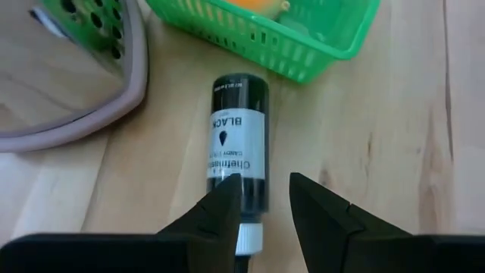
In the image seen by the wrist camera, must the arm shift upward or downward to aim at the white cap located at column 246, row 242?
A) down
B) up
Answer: A) down
